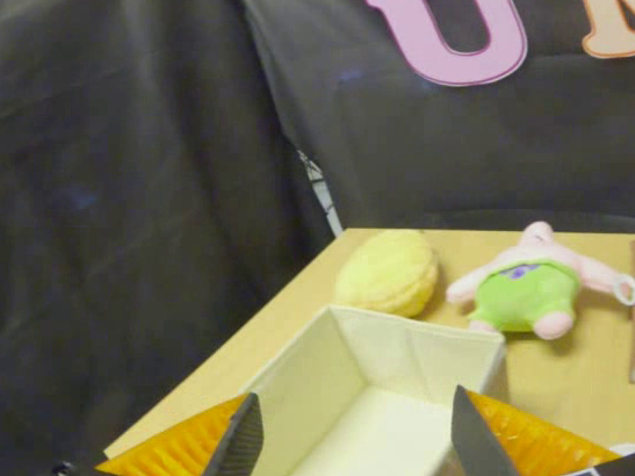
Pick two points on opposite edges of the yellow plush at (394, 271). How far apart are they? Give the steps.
True size ~ 14.2 cm
Edge pixels: (346, 262), (437, 279)
Size in the image = sqrt((437 - 346)**2 + (279 - 262)**2) = 93 px
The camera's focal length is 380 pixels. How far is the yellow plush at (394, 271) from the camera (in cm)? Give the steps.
Depth = focal length * true size / size in the image = 380 * 14.2 / 93 = 58.0 cm
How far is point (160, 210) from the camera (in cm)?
67.2
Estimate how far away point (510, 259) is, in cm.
45.3
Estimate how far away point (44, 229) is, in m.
0.51
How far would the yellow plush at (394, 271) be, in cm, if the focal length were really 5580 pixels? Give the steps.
Depth = focal length * true size / size in the image = 5580 * 14.2 / 93 = 852.0 cm
